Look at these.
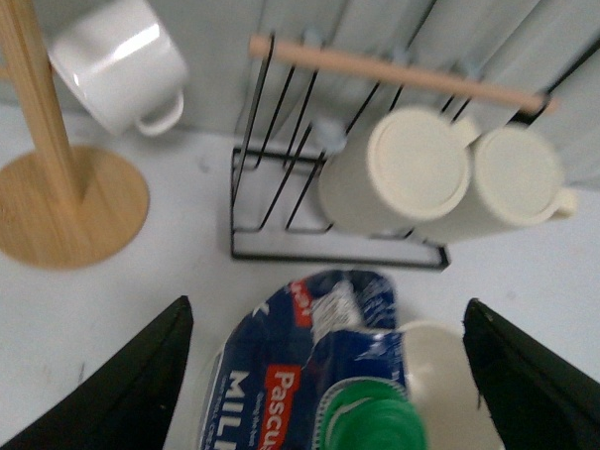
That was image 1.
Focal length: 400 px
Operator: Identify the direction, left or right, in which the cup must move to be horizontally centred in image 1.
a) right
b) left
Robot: a)
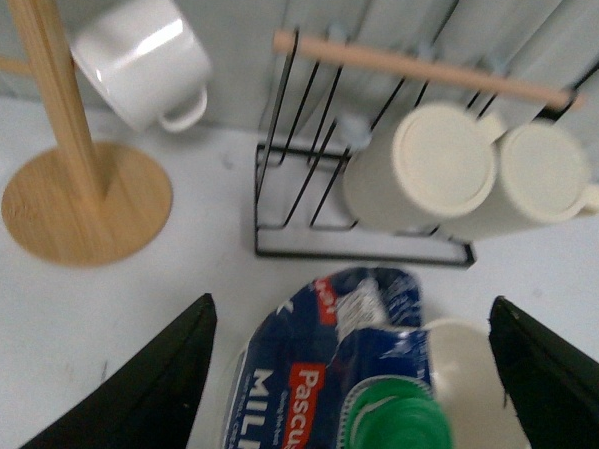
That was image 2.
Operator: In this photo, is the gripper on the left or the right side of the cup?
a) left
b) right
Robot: b)
